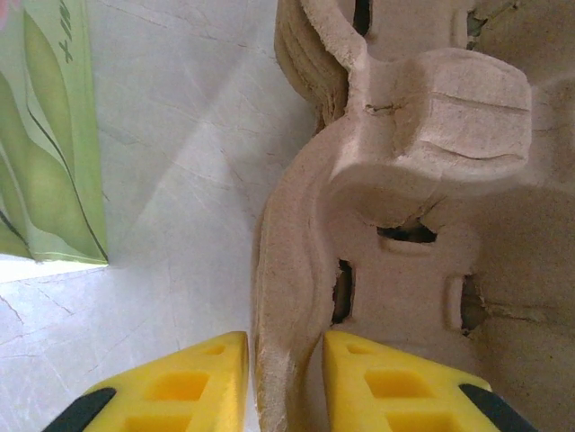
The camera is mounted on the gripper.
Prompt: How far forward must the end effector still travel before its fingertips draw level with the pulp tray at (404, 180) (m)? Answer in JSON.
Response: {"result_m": 0.027}

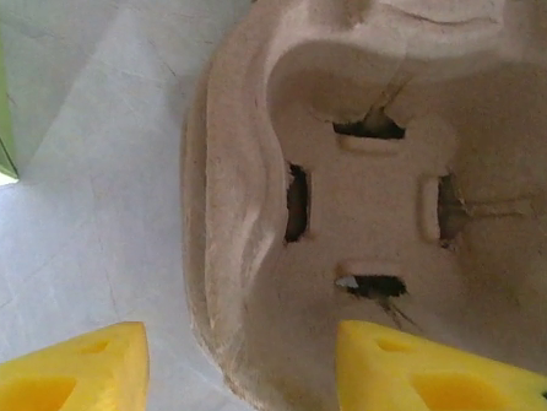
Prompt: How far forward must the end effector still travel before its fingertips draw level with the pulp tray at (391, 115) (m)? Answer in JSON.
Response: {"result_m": 0.067}

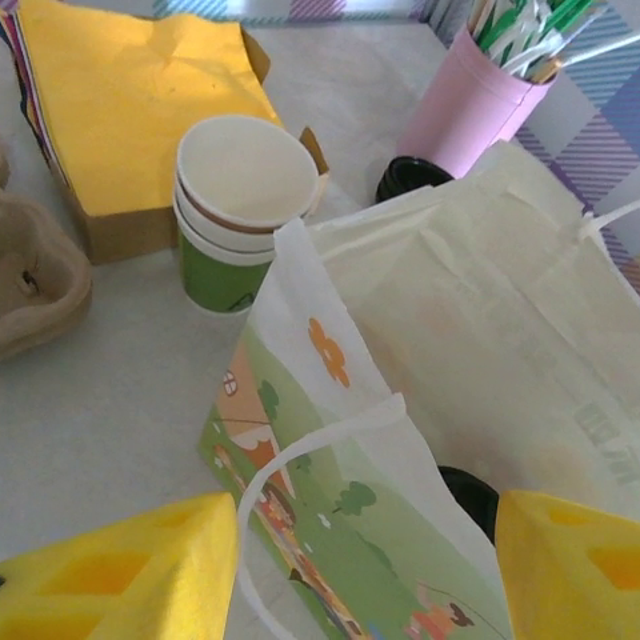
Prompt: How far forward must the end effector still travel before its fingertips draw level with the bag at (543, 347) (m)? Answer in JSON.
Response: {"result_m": 0.167}

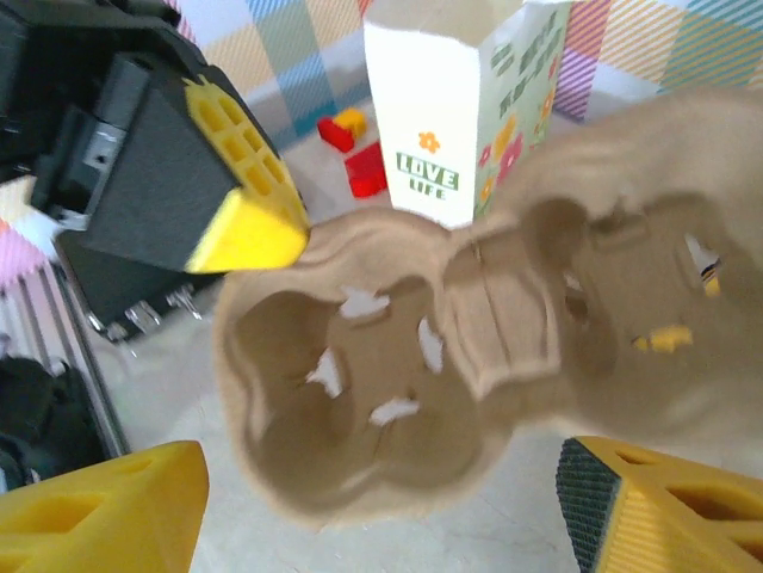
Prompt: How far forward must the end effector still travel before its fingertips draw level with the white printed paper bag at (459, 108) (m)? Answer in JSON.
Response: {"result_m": 0.360}

